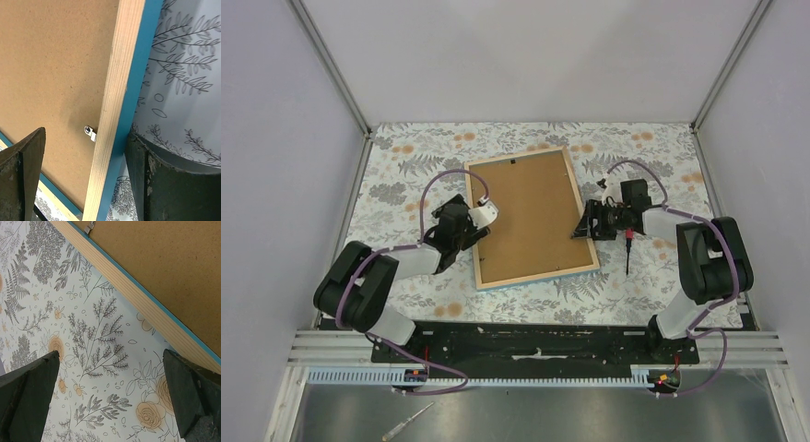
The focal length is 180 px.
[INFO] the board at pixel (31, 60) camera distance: 0.198 m
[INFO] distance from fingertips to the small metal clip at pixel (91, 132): 0.019 m
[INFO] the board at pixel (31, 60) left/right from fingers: 0.057 m left
